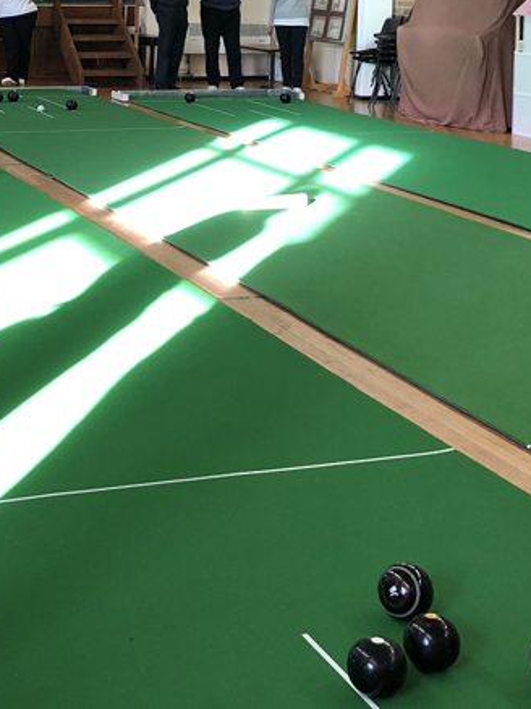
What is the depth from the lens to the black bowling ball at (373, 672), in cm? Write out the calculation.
Edges: (374, 636), (375, 700)
Physical span parallel to the image plane ≈ 10.7 cm
Span in pixels = sqrt((375 - 374)^2 + (700 - 636)^2) = 64 px
Focal length ≈ 1270 px
Distance from the camera = focal length * physical span / span in pixels = 1270 * 10.7 / 64 = 212.3 cm
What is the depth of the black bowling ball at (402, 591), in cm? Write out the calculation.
Edges: (405, 562), (405, 620)
Physical span parallel to the image plane ≈ 10.9 cm
Span in pixels = 620 - 562 = 58 px
Distance from the camera = focal length * physical span / span in pixels = 1270 * 10.9 / 58 = 238.7 cm
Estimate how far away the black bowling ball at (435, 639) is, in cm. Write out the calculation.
Edges: (432, 612), (432, 673)
Physical span parallel to the image plane ≈ 10.6 cm
Span in pixels = 673 - 612 = 61 px
Distance from the camera = focal length * physical span / span in pixels = 1270 * 10.6 / 61 = 220.7 cm
